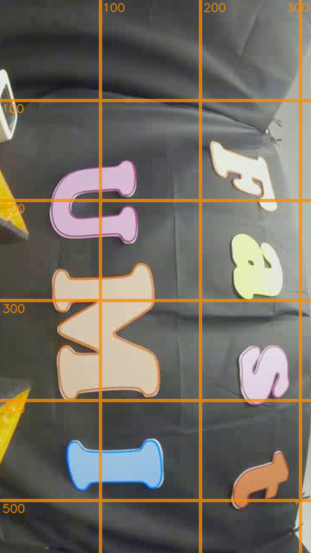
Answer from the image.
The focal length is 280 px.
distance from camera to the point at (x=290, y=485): 73.0 cm
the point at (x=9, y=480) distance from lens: 53.0 cm
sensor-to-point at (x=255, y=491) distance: 69.1 cm
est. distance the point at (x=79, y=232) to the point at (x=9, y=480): 77.2 cm
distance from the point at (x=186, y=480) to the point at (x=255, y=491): 33.4 cm
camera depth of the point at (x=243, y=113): 103.8 cm
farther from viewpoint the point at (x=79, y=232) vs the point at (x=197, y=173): The point at (x=197, y=173)
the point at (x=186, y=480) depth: 64.9 cm
